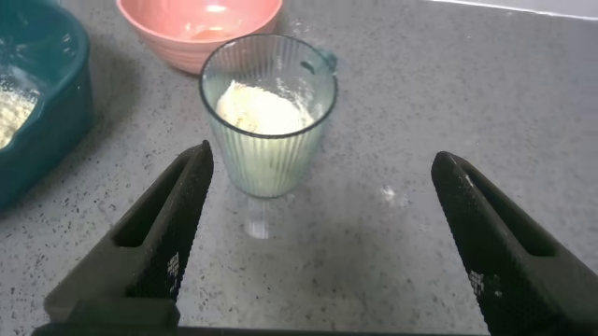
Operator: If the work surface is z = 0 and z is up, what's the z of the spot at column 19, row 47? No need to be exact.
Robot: 3 centimetres
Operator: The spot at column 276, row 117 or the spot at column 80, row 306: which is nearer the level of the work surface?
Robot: the spot at column 276, row 117
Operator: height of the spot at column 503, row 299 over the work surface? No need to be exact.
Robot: 17 centimetres
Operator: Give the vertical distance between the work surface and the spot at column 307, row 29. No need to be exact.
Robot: 0 centimetres
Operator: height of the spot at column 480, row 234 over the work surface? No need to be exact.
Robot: 17 centimetres
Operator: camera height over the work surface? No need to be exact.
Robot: 25 centimetres
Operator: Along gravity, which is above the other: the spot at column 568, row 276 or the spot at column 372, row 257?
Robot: the spot at column 568, row 276
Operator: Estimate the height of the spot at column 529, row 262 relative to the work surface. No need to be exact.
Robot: 18 centimetres
